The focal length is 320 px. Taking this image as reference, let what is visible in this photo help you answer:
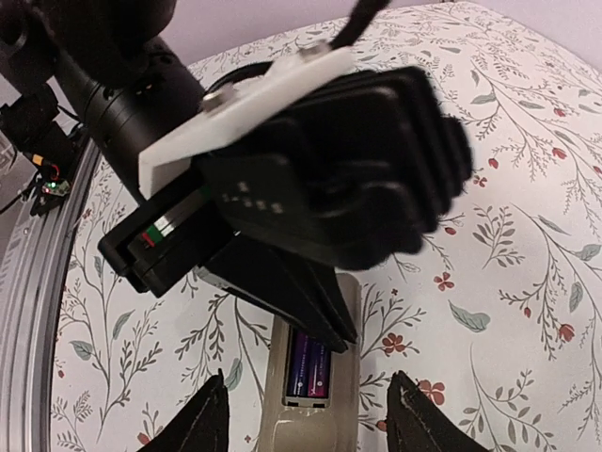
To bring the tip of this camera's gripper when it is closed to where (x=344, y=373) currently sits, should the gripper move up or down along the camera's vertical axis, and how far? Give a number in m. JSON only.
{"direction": "down", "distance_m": 0.021}

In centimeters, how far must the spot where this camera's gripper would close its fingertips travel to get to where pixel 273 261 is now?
4.5

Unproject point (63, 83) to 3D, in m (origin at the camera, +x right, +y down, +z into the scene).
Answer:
(-0.112, -0.066, 0.112)

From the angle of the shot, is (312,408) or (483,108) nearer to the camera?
(312,408)

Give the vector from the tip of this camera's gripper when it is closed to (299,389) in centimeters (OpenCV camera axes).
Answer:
(-0.3, 2.9, 5.0)

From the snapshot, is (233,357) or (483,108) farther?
(483,108)

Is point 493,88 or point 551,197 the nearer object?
point 551,197

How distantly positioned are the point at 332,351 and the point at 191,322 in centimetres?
10.2

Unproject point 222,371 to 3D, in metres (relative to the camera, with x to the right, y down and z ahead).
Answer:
(-0.048, 0.089, 0.176)

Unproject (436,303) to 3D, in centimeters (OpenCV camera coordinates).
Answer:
(7.9, 4.7, 17.4)

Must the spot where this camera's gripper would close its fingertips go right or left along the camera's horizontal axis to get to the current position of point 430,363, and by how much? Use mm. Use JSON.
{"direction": "right", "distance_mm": 68}

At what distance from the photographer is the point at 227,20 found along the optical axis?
1.638ft

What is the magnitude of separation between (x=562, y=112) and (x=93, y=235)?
0.504m

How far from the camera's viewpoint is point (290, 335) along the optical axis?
160mm

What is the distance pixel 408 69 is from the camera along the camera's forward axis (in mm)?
39

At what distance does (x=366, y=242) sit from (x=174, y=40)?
0.614 m

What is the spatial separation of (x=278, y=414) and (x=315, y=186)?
0.443 ft

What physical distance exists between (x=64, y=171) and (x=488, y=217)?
49.8 cm

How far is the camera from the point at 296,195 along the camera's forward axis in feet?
0.147

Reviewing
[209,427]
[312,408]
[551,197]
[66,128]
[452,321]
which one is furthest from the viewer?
[66,128]

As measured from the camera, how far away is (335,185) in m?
0.045

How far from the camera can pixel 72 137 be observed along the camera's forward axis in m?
0.422

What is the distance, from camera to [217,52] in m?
0.537

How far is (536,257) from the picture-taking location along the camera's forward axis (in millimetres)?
172

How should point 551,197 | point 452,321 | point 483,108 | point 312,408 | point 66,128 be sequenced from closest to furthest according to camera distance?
point 312,408 < point 452,321 < point 551,197 < point 483,108 < point 66,128

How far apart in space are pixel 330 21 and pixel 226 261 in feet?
1.779

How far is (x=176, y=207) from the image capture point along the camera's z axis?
0.097 metres
